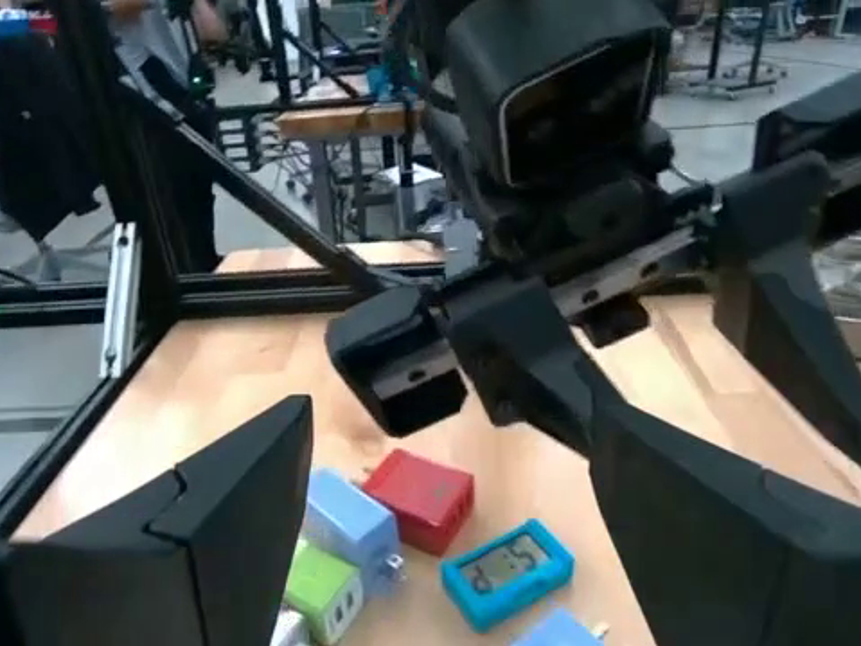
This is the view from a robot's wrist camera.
Input: Sideways and up-down adjustment to point the claw at the red charger at (416, 486)?
Output: 0.1 in left, then 6.1 in down
Input: Sideways and up-down adjustment to point the claw at the blue charger at (349, 522)?
Output: 1.4 in left, then 5.7 in down
Input: Along the gripper's axis, how far is the blue charger at (349, 522) ahead of the jaws?
Output: 5.7 in
